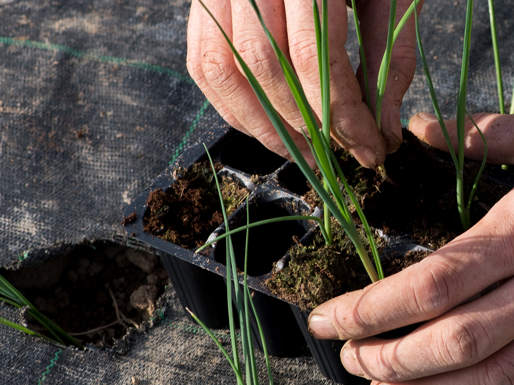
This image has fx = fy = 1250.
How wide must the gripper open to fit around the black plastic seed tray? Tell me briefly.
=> The black plastic seed tray is roughly 13.1 cm across.
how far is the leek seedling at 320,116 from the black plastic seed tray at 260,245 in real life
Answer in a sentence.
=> Measured in 3D, the distance from the black plastic seed tray at 260,245 to the leek seedling at 320,116 is 9.4 cm.
